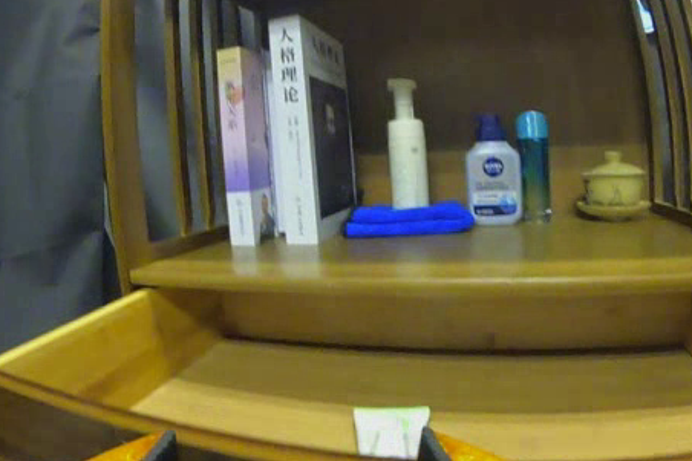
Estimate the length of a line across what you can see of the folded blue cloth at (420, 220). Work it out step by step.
True size ≈ 13.8 cm
Edges: (344, 223), (474, 218)
Size in the image = sqrt((474 - 344)^2 + (223 - 218)^2) = 130 px
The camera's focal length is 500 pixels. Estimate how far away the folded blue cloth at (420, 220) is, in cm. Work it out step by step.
Distance = focal length * true size / size in the image = 500 * 13.8 / 130 = 53.1 cm
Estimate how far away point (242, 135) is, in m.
0.51
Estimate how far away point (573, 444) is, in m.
0.28
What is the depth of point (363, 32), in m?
0.65
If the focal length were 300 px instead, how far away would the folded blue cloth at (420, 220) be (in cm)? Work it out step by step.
Distance = focal length * true size / size in the image = 300 * 13.8 / 130 = 31.8 cm
